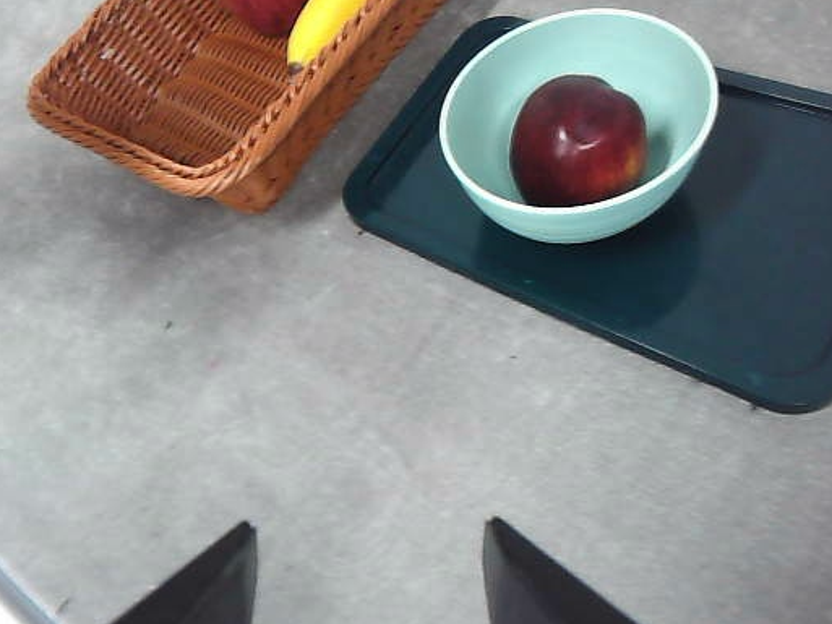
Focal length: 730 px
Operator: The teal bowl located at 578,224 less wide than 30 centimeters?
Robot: Yes
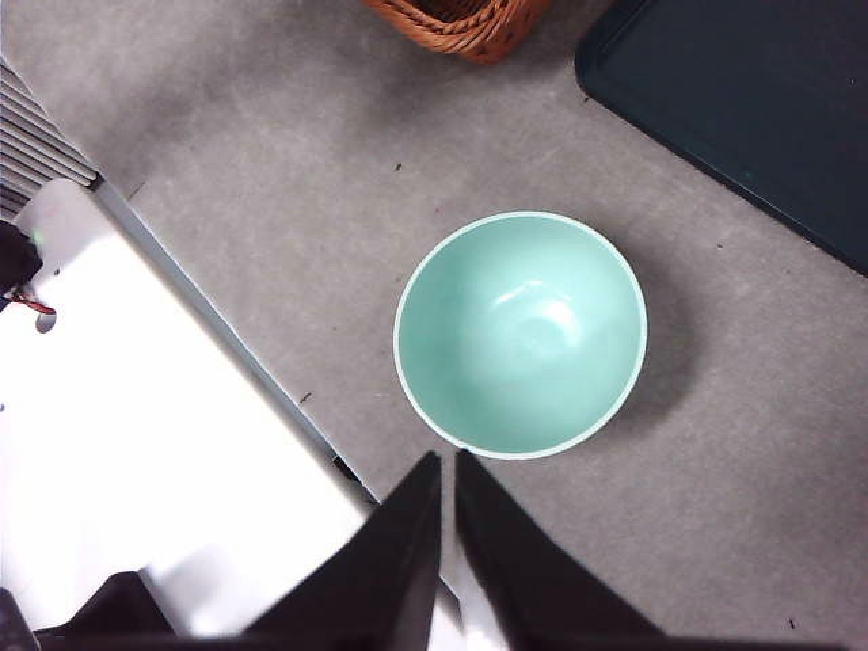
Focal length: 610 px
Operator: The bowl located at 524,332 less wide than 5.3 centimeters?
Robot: No
